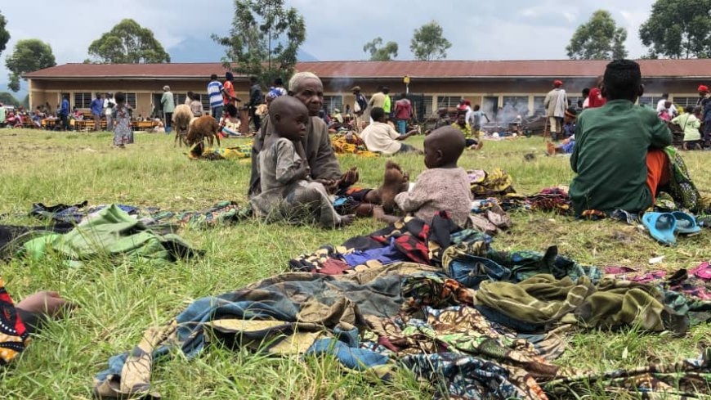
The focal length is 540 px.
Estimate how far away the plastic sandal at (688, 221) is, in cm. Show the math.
Opposite edges: (675, 227), (700, 227)
Physical span ≈ 17.4 cm
Span in pixels = 700 - 675 = 25 px
Depth = focal length × physical span / span in pixels = 540 × 17.4 / 25 = 375.8 cm
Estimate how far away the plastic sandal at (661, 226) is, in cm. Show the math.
Opposite edges: (641, 220), (676, 220)
Physical span ≈ 24.3 cm
Span in pixels = 676 - 641 = 35 px
Depth = focal length × physical span / span in pixels = 540 × 24.3 / 35 = 374.9 cm
